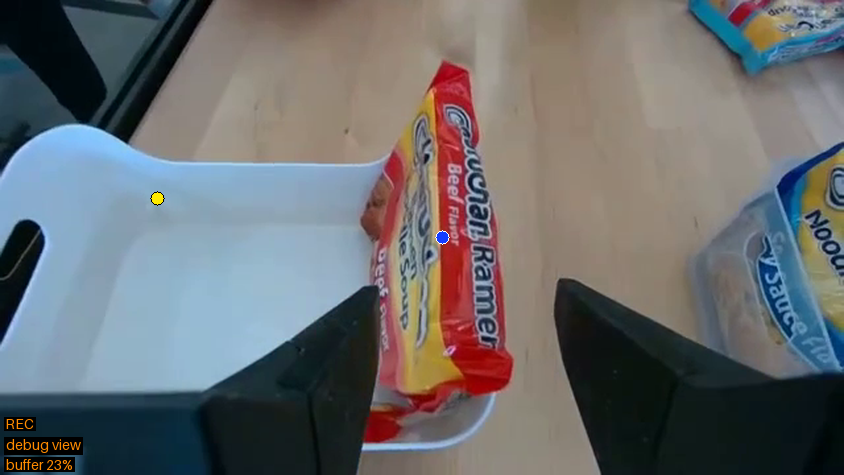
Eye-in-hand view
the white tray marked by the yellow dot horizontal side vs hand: left
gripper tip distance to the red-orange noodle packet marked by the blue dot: 0.04 m
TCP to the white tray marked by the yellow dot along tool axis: 0.13 m
